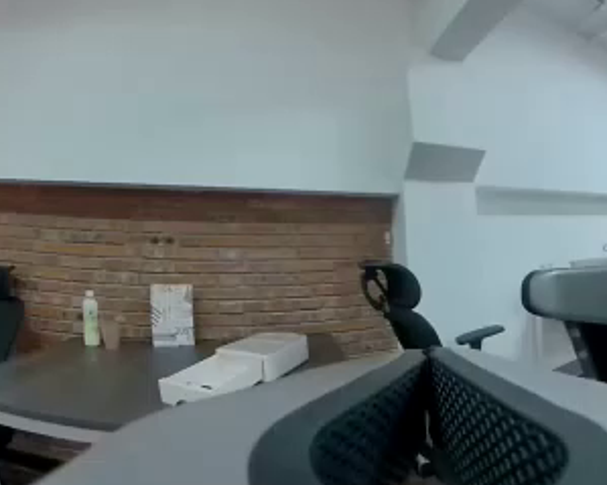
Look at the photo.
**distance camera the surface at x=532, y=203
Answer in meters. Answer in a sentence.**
From the viewpoint of this photo, the surface at x=532, y=203 is 1.560 meters away.

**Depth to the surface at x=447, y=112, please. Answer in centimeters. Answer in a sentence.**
The camera is separated from the surface at x=447, y=112 by 129.3 centimeters.

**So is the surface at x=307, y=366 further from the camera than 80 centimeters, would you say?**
yes

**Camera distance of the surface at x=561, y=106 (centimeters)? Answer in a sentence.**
From the lens, the surface at x=561, y=106 is about 156.8 centimeters away.

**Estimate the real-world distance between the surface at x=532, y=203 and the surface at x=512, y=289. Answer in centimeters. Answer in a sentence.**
The direct distance between the surface at x=532, y=203 and the surface at x=512, y=289 works out to 59.0 centimeters.

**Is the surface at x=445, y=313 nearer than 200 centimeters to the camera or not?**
yes

